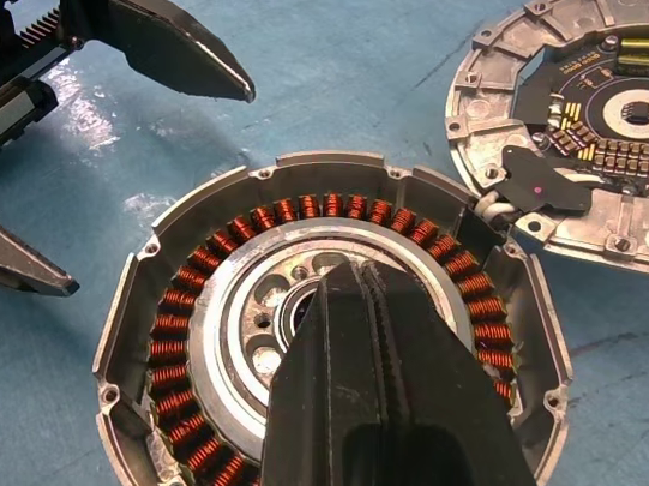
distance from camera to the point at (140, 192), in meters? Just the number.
0.16
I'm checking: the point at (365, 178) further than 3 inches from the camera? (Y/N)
Y
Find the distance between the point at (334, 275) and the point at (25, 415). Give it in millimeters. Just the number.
92
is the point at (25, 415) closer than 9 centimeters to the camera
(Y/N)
N
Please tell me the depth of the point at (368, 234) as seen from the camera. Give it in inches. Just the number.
5
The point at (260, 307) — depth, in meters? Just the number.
0.11
